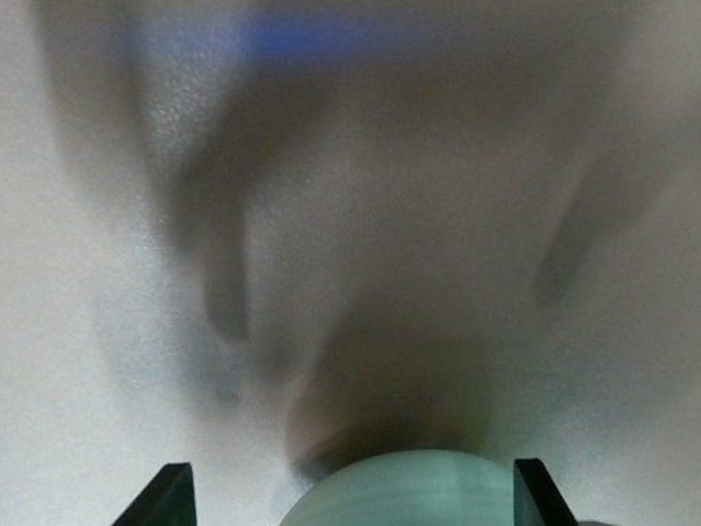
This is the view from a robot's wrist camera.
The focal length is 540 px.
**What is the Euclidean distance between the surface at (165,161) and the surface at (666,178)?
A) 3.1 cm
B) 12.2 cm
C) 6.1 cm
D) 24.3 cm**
B

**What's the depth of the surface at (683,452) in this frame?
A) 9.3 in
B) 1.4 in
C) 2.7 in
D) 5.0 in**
A

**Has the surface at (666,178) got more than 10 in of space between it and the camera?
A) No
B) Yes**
A

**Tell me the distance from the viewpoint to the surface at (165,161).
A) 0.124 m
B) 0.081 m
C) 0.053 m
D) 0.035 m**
A

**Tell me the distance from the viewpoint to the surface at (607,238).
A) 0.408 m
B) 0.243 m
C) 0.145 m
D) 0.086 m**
C

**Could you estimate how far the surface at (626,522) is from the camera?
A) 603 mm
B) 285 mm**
B

